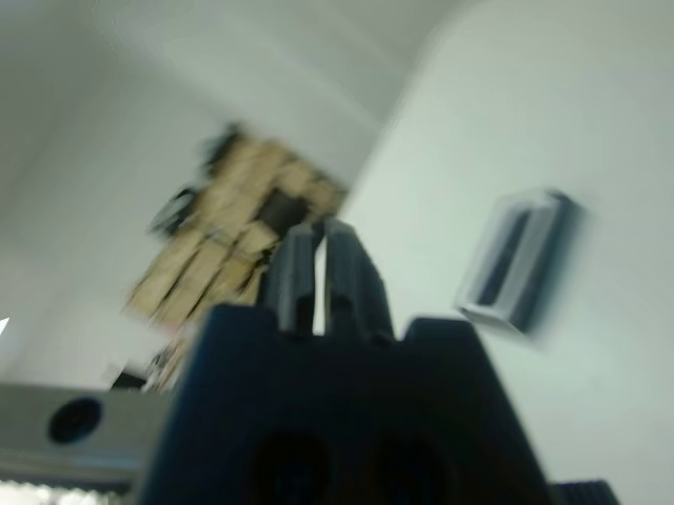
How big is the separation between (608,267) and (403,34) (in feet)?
9.265

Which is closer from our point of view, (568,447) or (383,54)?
(568,447)

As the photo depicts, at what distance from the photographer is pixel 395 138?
740 millimetres

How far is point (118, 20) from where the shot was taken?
2308 millimetres

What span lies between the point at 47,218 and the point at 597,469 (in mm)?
3884

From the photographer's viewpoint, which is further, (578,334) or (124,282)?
(124,282)

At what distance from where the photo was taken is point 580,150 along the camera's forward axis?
0.242 meters

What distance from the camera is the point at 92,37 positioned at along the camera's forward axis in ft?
9.001

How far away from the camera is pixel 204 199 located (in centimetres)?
280.7

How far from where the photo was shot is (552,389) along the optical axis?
17.6 cm

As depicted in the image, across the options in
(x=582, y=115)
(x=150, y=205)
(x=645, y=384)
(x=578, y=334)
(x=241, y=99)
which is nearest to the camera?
(x=645, y=384)

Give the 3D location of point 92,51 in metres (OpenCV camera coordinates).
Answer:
(-2.065, -1.858, 2.786)

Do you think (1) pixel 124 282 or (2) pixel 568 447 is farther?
(1) pixel 124 282

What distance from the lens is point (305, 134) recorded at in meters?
2.607

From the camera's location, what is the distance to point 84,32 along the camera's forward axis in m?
2.695

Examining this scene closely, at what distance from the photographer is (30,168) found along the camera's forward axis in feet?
9.282

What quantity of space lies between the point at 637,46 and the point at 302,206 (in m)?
2.391

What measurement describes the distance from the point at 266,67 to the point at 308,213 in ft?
3.909

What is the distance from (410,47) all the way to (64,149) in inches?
125.81

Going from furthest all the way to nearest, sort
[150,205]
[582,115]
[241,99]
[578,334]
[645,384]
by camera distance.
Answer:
[150,205] → [241,99] → [582,115] → [578,334] → [645,384]

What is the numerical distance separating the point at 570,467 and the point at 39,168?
12.899ft

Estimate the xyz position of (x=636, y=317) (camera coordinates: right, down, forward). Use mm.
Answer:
(166, 33, 158)

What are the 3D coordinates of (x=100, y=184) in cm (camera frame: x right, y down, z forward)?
(-209.3, -67.0, 298.0)
